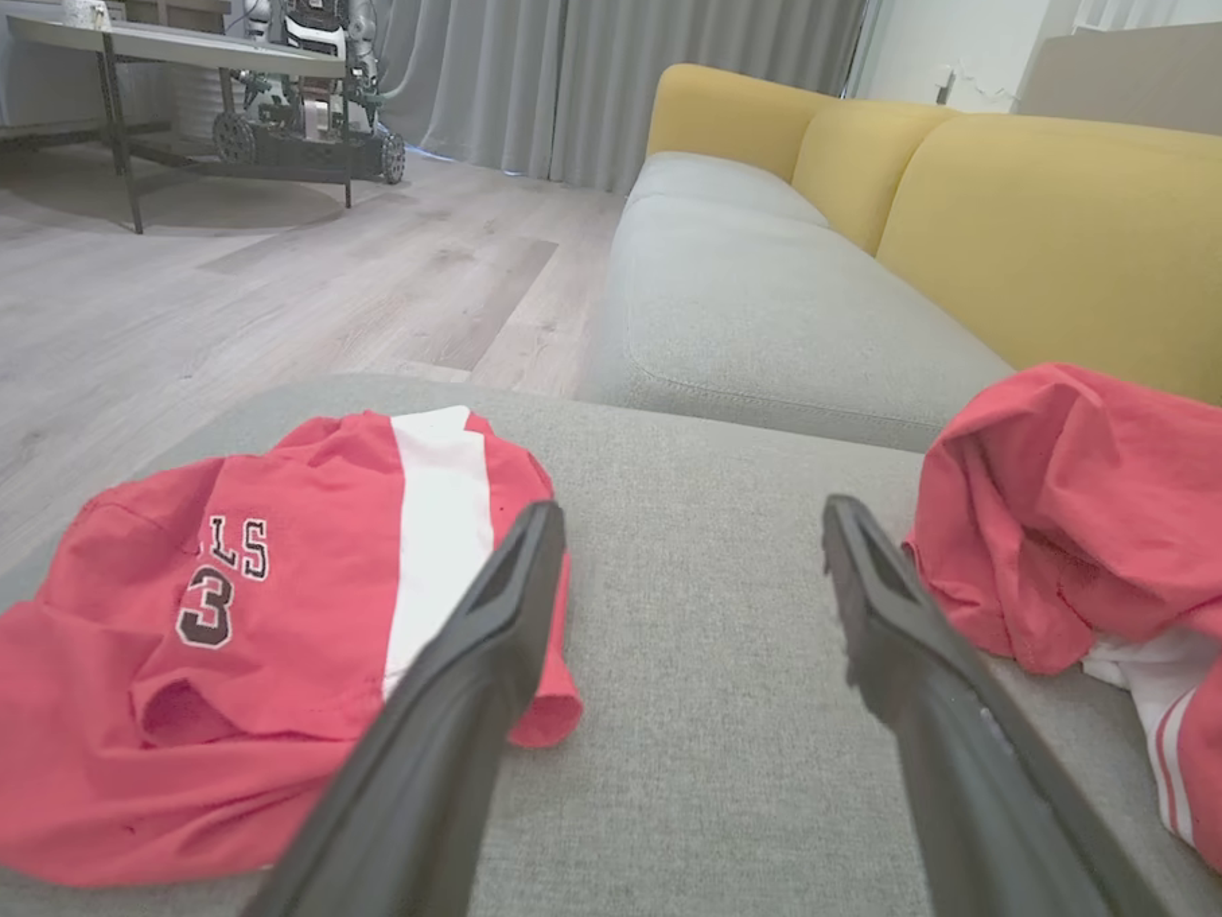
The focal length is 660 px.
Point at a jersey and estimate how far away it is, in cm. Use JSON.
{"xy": [146, 717], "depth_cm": 17.9}
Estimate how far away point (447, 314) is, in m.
1.546
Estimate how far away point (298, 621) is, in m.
0.222
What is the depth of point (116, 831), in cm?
16.6
